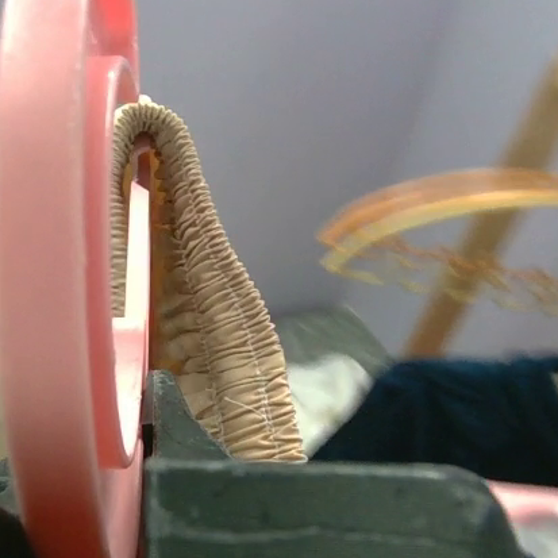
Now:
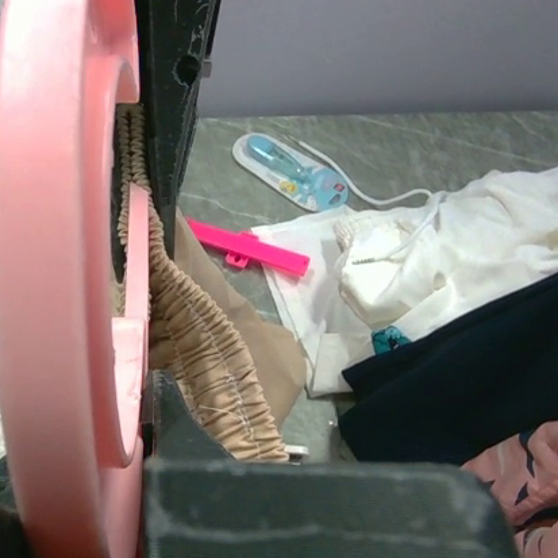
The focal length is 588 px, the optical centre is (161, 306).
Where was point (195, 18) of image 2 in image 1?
moved
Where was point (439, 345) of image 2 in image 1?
hidden
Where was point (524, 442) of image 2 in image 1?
out of view
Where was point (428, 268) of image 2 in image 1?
hidden
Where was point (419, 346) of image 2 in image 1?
hidden
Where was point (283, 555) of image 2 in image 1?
on the gripper
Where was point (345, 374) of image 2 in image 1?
hidden
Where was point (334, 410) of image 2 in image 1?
out of view
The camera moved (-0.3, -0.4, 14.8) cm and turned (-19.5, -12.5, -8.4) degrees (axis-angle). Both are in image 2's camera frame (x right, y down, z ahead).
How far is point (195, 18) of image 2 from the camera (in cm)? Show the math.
In image 1: it moved, so can't triangulate
Depth by eye ~ 17.7 cm
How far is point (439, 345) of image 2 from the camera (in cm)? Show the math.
In image 1: hidden, so can't triangulate
Depth by eye ~ 48.2 cm
